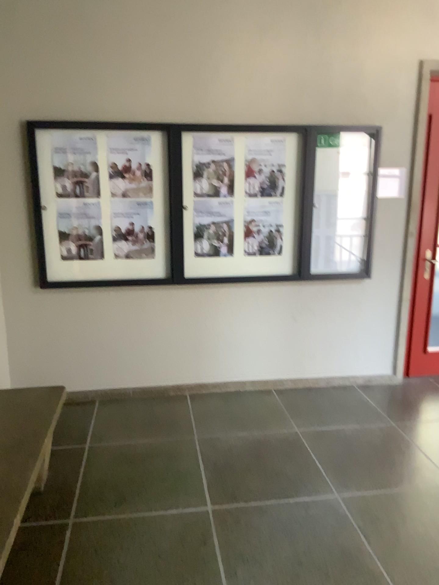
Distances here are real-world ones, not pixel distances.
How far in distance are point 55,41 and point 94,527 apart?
289 cm

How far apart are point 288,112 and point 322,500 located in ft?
8.31

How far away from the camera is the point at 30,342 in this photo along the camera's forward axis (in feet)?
11.6

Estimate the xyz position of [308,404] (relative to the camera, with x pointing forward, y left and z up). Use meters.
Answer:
(3.57, -0.66, -0.87)

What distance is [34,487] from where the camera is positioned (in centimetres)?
247

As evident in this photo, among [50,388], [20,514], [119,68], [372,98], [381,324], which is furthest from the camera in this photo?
[381,324]

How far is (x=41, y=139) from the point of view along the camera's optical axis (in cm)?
323

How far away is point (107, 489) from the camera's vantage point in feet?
8.44

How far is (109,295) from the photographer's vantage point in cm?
353

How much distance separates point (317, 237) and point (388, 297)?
775 millimetres

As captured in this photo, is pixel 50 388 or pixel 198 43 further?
pixel 198 43

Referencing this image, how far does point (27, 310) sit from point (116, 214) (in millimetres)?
942

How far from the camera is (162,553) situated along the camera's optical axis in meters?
2.14

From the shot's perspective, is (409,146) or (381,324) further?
(381,324)

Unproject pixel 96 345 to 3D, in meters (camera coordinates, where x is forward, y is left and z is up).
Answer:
(3.60, 0.91, -0.44)

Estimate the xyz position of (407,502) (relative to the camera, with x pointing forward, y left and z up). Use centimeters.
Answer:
(247, -96, -110)

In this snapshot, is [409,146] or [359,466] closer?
[359,466]

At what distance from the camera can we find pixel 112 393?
144 inches

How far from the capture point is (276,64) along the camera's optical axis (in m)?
3.37

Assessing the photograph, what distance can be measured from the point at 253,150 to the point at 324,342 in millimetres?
1590

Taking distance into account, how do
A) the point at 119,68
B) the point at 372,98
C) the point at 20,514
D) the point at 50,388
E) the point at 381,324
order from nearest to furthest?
the point at 20,514, the point at 50,388, the point at 119,68, the point at 372,98, the point at 381,324

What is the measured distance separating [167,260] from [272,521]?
6.22 feet

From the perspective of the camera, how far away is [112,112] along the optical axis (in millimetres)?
3281
